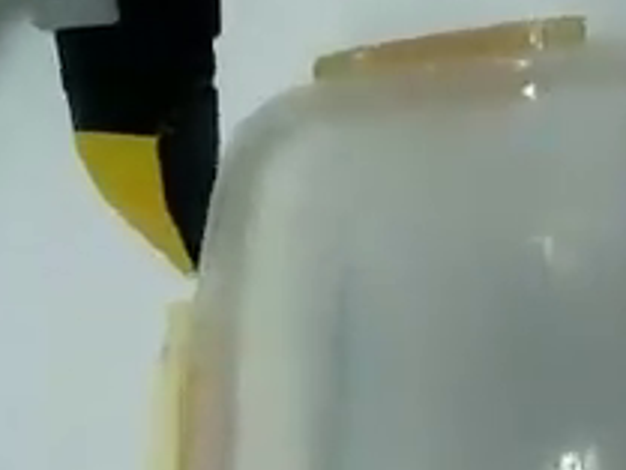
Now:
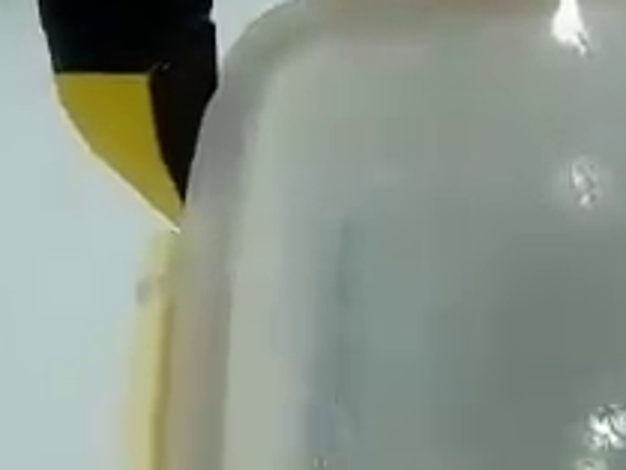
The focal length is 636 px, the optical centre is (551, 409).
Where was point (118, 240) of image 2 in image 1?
out of view
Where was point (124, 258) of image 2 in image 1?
out of view
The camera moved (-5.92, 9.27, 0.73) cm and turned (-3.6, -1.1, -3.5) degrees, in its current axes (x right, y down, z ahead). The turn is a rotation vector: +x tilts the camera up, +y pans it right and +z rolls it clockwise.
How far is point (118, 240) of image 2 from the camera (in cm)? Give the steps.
Same point in image 1: out of view, so can't triangulate
Depth by eye ≈ 18.5 cm
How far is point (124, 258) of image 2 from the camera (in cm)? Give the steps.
Same point in image 1: out of view, so can't triangulate
Depth by eye ≈ 18.3 cm
